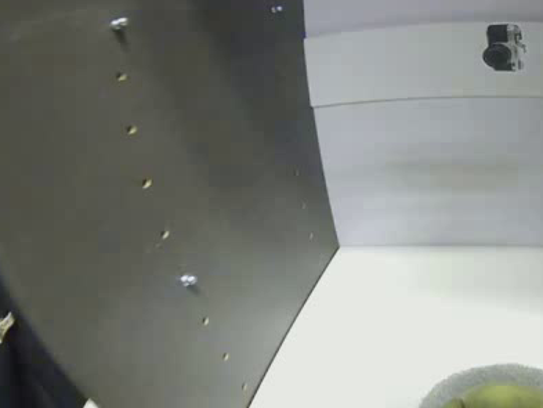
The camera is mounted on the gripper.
### Give me the depth of pixel column 285, row 28. Measure in centimeters.
Roughly 34.8 cm from the viewpoint.

### Give me the depth of pixel column 442, row 271. Measure in centimeters.
Roughly 35.3 cm from the viewpoint.

### Give me the depth of pixel column 329, row 197. Measure in centimeters.
Roughly 42.8 cm from the viewpoint.

### Give me the depth of pixel column 529, row 97. Measure in centimeters.
Roughly 30.7 cm from the viewpoint.

### Give me the depth of pixel column 379, row 43. Measure in centimeters.
Roughly 34.6 cm from the viewpoint.

### Give me the depth of pixel column 521, row 126. Measure in centimeters.
Roughly 32.0 cm from the viewpoint.

### Distance from pixel column 521, row 126 to pixel column 285, row 28, in centimeters?
Somewhere around 21.4 cm.

### How far does pixel column 310, row 314 lie from the point of view of this shot, in centimeters?
35.0 cm, roughly.

